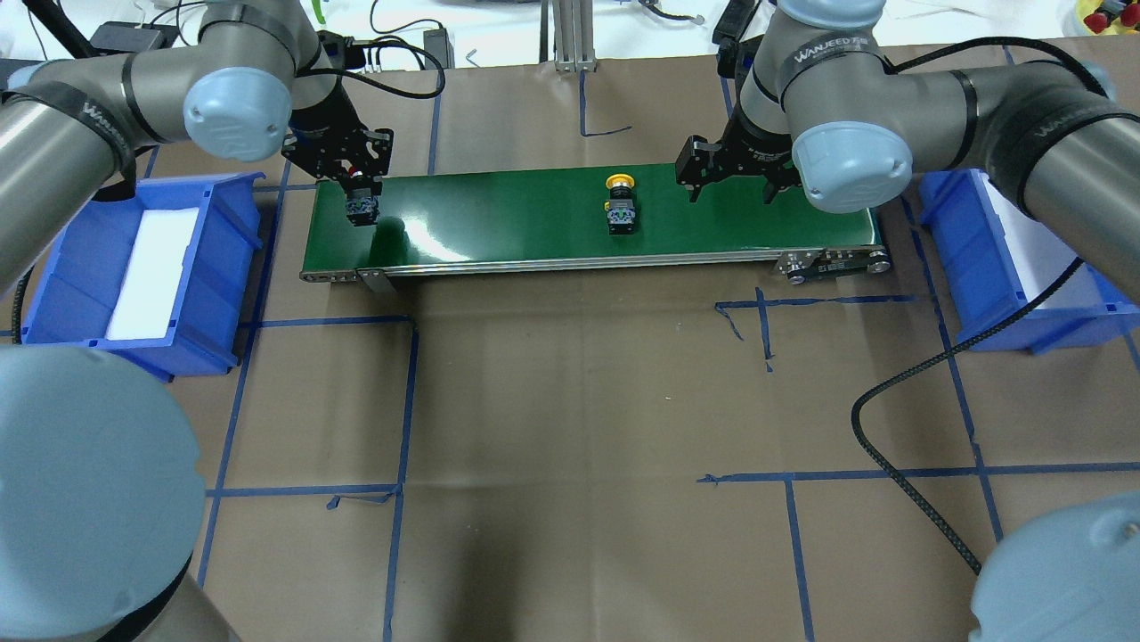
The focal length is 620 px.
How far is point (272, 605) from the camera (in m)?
0.748
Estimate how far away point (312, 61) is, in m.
0.617
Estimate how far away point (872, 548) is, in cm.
74.0
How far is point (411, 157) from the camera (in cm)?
102.2
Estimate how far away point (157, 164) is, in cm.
104.0
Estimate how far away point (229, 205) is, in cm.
87.7
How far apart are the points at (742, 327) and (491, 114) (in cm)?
54.6
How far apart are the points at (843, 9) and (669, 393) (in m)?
0.500
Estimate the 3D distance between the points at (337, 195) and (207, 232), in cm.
17.6
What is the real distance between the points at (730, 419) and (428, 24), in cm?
97.7
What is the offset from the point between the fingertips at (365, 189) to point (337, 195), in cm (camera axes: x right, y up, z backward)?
-6.5, 0.6, -7.1
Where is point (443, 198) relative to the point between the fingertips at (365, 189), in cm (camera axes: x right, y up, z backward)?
9.2, 0.1, -6.4
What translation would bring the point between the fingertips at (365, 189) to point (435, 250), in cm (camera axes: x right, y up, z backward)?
8.9, -7.8, -2.7
